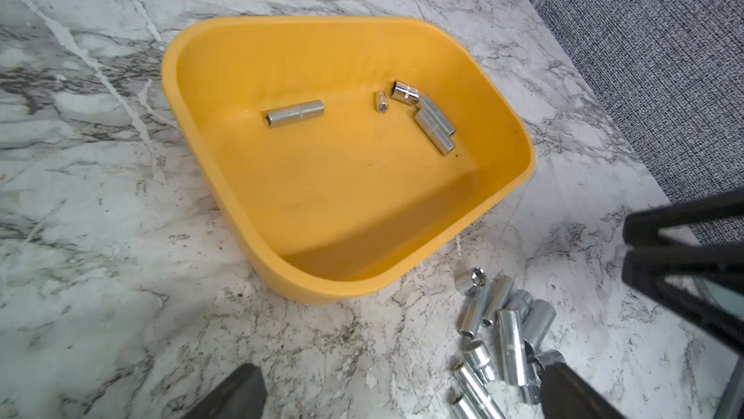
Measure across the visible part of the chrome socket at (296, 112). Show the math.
True size ≈ 4.5 cm
Endpoints: (264, 120), (323, 107)
Size in pixels = sqrt((323 - 264)^2 + (120 - 107)^2) = 60 px
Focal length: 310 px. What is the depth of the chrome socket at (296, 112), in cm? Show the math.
Distance from the camera = focal length * true size / size in pixels = 310 * 4.5 / 60 = 23.2 cm
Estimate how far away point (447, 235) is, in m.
0.165
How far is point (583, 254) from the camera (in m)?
0.328
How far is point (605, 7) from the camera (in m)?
0.589
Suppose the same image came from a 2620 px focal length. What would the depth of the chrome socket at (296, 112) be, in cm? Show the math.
Distance from the camera = focal length * true size / size in pixels = 2620 * 4.5 / 60 = 196.5 cm
